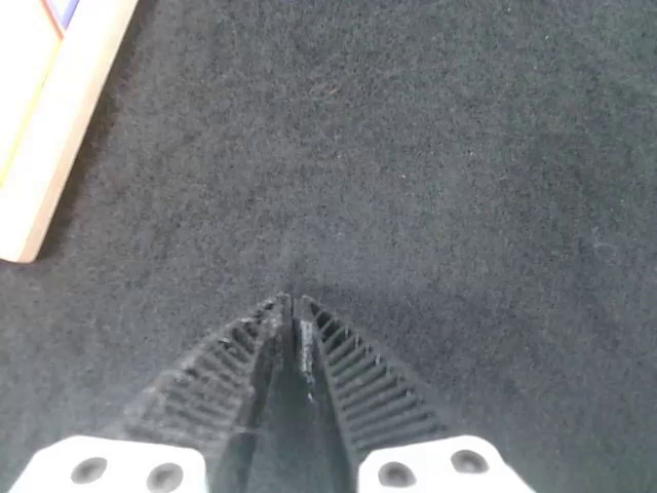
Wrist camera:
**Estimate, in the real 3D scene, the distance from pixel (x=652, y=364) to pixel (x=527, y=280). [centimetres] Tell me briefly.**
Taking depth into account, pixel (x=652, y=364) and pixel (x=527, y=280) are 4.7 centimetres apart.

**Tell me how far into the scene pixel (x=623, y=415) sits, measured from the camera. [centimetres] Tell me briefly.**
In this image, the depth of pixel (x=623, y=415) is roughly 14.6 centimetres.

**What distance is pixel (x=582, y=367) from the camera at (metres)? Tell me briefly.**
The z-distance from the camera to pixel (x=582, y=367) is 0.147 metres.

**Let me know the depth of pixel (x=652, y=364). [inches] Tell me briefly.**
In camera coordinates, pixel (x=652, y=364) has a depth of 5.8 inches.

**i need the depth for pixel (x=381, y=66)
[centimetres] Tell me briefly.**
Pixel (x=381, y=66) is at a depth of 14.8 centimetres.

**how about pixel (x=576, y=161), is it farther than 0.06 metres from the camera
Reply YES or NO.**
YES

